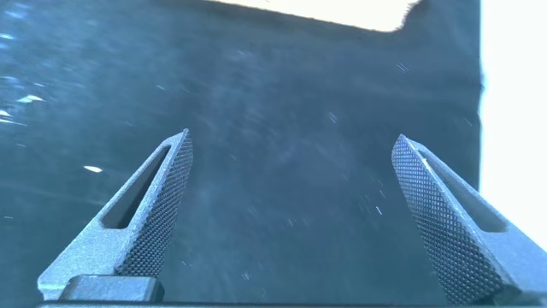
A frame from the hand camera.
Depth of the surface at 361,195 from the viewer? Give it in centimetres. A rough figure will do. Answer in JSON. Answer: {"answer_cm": 35}
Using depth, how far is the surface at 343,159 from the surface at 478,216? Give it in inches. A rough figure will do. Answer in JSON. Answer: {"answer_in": 11}
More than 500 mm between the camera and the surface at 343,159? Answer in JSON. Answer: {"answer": false}
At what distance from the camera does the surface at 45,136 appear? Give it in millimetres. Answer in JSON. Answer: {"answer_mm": 363}
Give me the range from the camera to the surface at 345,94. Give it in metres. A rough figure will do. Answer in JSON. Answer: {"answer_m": 0.38}
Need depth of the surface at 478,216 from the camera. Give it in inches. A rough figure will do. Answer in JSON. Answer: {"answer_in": 3}
